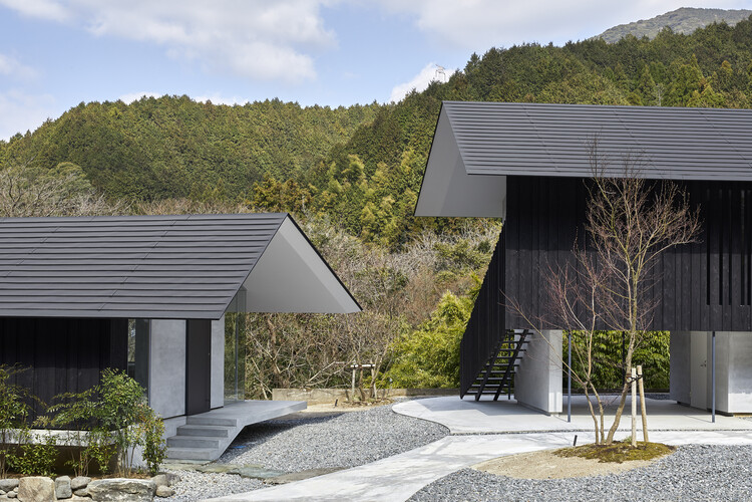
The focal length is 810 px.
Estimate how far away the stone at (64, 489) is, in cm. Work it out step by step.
Endpoints: (63, 475), (63, 499)
True size: about 26.9 cm
Size in the image = 499 - 475 = 24 px
Depth = focal length * true size / size in the image = 810 * 26.9 / 24 = 907.9 cm
